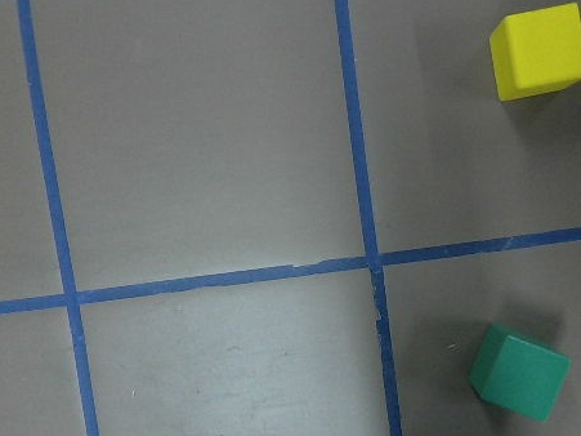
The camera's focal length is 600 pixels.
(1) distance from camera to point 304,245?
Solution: 0.462 m.
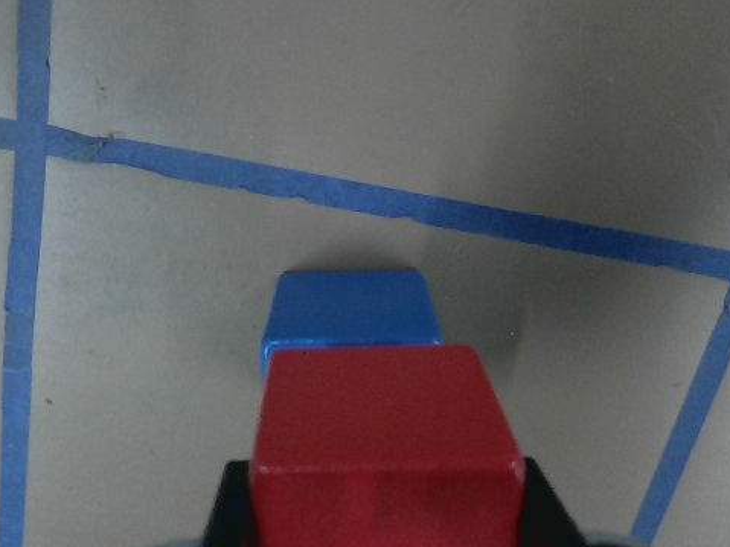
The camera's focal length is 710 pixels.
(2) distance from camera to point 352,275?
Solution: 0.232 m.
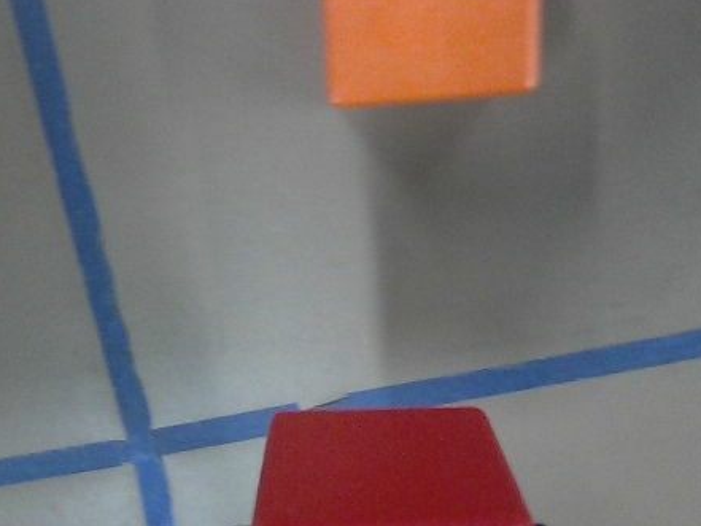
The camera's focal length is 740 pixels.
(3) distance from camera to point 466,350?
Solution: 0.241 m.
